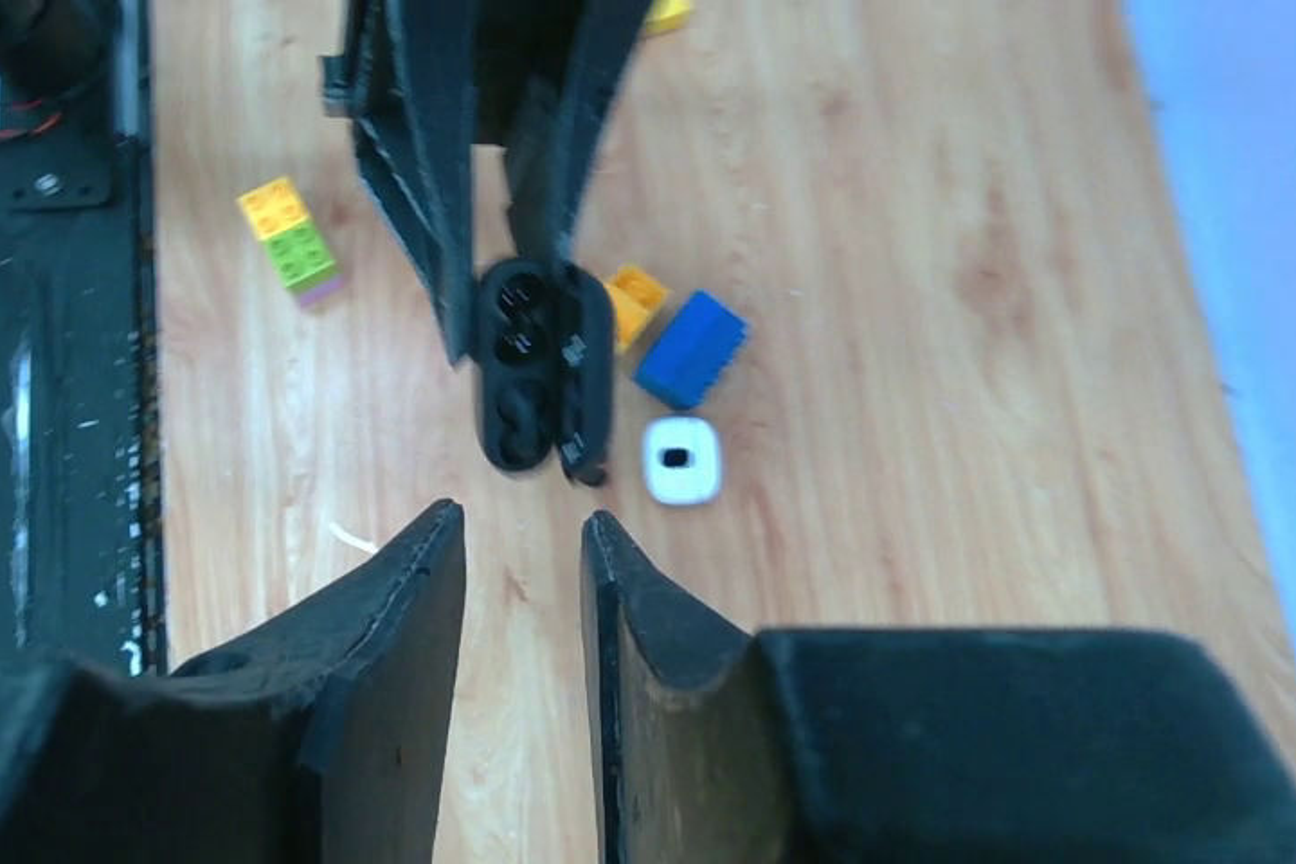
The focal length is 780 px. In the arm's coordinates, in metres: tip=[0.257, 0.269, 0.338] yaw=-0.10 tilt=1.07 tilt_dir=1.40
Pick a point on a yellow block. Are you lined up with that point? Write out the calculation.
Yellow block: at (276, 211)
Spot straight below the gripper: (485, 557)
Error right in the picture ≈ -0.127 m
Error up in the picture ≈ 0.202 m
Picture right, in the arm's axes = (cos(yaw), sin(yaw)) = (cos(-0.10), sin(-0.10)) = (0.995, -0.100)
Picture up, in the arm's axes = (-sin(yaw), cos(yaw)) = (0.100, 0.995)
Move = error right × picture right + error up × picture up = -0.127 × (0.995, -0.100) + 0.202 × (0.100, 0.995) = (-0.106, 0.214) m
Goal = tip + move = (0.257, 0.269) + (-0.106, 0.214) = (0.151, 0.483) m
Length of the move = √((-0.106)² + 0.214²) = 0.239 m
Lined up (within 0.02 m)? 0.239 ≥ 0.02, so no
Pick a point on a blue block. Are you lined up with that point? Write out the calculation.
Blue block: at (695, 350)
Spot straight below the gripper: (485, 557)
Error right in the picture ≈ 0.125 m
Error up in the picture ≈ 0.123 m
Picture right, in the arm's axes = (cos(yaw), sin(yaw)) = (cos(-0.10), sin(-0.10)) = (0.995, -0.100)
Picture up, in the arm's axes = (-sin(yaw), cos(yaw)) = (0.100, 0.995)
Move = error right × picture right + error up × picture up = 0.125 × (0.995, -0.100) + 0.123 × (0.100, 0.995) = (0.137, 0.110) m
Goal = tip + move = (0.257, 0.269) + (0.137, 0.110) = (0.394, 0.379) m
Length of the move = √(0.137² + 0.110²) = 0.176 m
Lined up (within 0.02 m)? 0.176 ≥ 0.02, so no
